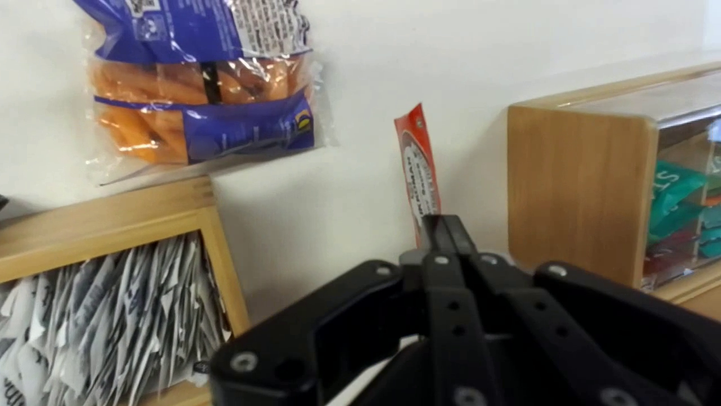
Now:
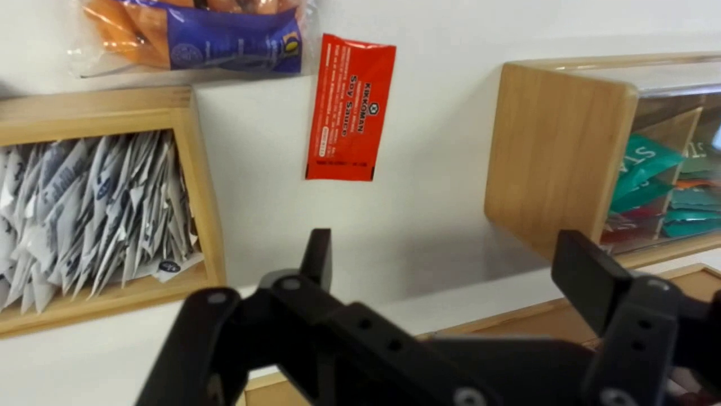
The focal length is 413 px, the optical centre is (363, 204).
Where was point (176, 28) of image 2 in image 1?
[192, 126]
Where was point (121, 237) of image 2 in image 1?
[156, 348]
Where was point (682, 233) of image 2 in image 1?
[718, 251]
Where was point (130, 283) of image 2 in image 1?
[165, 392]
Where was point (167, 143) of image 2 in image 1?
[193, 241]
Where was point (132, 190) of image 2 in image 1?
[162, 297]
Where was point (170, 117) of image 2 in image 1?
[197, 217]
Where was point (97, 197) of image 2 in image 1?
[128, 312]
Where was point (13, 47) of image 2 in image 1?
[30, 165]
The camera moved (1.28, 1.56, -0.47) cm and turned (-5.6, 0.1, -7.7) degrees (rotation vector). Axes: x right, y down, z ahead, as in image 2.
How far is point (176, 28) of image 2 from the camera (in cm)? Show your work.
In image 1: (192, 126)
Lens distortion: small
With the camera's turn undone = (192, 126) rotated by (5.6, -0.1, 7.7) degrees = (202, 60)
Disparity in y = 60 − 28 = 32 px
Pixels from centre = 60 − 204 = -144 px
Depth = (focal length × move down − pixels from centre × move ahead) ÷ disparity = (413 × 1.56 − (-144) × (-0.47)) ÷ 32 = (644.28 − 67.68) ÷ 32 = 576.6 ÷ 32 = 18.0 cm
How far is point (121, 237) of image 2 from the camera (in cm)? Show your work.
In image 1: (156, 348)
Lens distortion: small
With the camera's turn undone = (156, 348) rotated by (5.6, -0.1, 7.7) degrees = (146, 276)
Disparity in y = 276 − 237 = 39 px
Pixels from centre = 276 − 204 = 72 px
Depth = (focal length × move down − pixels from centre × move ahead) ÷ disparity = (413 × 1.56 − 72 × (-0.47)) ÷ 39 = (644.28 − (-33.84)) ÷ 39 = 678.12 ÷ 39 = 17.4 cm
